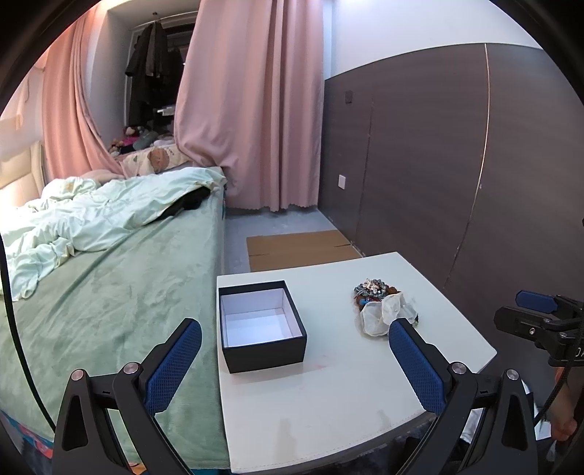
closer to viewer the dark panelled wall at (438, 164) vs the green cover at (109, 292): green cover
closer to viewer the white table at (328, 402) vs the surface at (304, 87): white table at (328, 402)
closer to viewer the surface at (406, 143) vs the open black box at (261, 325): open black box at (261, 325)
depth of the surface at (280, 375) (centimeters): 27
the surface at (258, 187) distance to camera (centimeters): 173
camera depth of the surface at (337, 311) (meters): 0.38
